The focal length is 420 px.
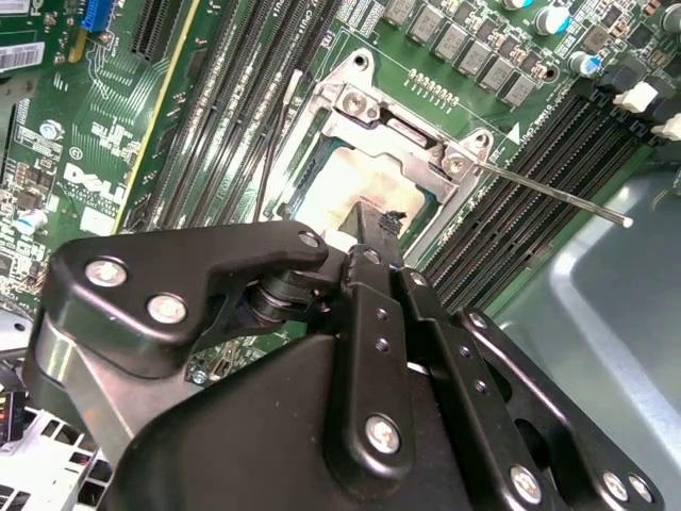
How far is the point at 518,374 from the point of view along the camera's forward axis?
0.104 m

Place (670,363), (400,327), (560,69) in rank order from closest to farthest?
(400,327) → (670,363) → (560,69)

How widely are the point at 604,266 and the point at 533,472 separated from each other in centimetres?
13.1

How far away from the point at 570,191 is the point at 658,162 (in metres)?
0.033

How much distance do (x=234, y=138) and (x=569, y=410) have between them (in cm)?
14.2

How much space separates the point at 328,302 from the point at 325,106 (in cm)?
8.1

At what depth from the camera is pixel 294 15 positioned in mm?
143

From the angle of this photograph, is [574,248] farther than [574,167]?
Yes

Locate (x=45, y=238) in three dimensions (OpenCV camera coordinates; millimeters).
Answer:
(-134, -7, 191)

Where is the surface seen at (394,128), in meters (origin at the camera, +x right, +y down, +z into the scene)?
(0.021, -0.047, 0.158)

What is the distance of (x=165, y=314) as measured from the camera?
0.067m

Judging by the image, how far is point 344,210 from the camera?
17.3 cm

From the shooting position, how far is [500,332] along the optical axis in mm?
120

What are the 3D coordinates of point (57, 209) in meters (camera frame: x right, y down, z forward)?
(-0.123, -0.019, 0.183)

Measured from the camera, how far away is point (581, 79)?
0.497 feet

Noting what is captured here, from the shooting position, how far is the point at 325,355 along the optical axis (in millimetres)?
82

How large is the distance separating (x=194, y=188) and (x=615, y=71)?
0.522ft

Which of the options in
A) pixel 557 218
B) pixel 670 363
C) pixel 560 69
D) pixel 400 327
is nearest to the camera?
pixel 400 327

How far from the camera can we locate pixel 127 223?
160 mm

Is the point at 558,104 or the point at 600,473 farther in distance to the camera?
the point at 558,104

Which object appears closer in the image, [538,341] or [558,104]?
[558,104]

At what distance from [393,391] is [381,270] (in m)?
0.050

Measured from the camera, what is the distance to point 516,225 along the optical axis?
0.600 ft
